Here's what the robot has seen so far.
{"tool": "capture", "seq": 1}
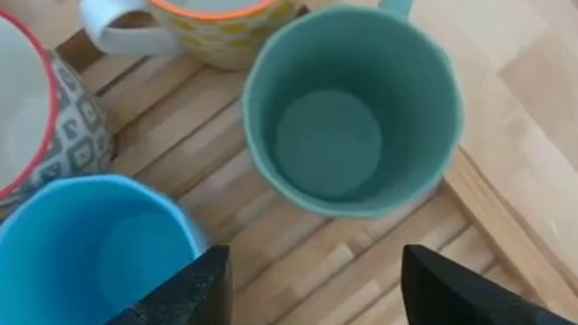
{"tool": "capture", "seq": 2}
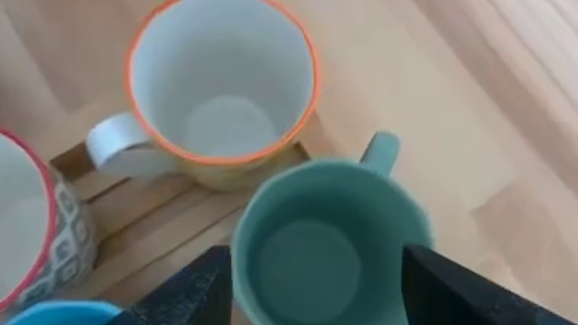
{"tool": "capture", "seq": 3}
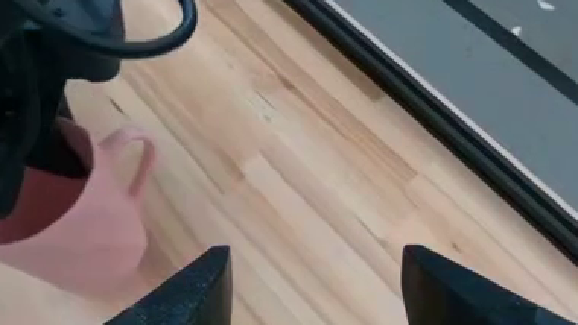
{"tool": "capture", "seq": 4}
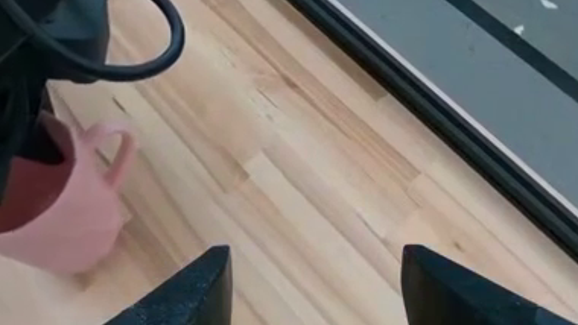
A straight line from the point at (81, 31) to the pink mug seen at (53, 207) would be 102 mm long.
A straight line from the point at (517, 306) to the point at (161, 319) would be 54 mm long.
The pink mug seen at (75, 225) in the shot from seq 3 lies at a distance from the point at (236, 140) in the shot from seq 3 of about 194 mm.
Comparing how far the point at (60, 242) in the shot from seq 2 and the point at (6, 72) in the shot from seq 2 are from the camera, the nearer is the point at (60, 242) in the shot from seq 2.
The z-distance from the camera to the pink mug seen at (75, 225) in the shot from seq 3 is 266 mm.
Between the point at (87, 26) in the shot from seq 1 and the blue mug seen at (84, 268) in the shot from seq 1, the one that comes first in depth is the point at (87, 26) in the shot from seq 1.
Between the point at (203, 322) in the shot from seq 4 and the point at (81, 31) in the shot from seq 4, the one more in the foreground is the point at (203, 322) in the shot from seq 4.
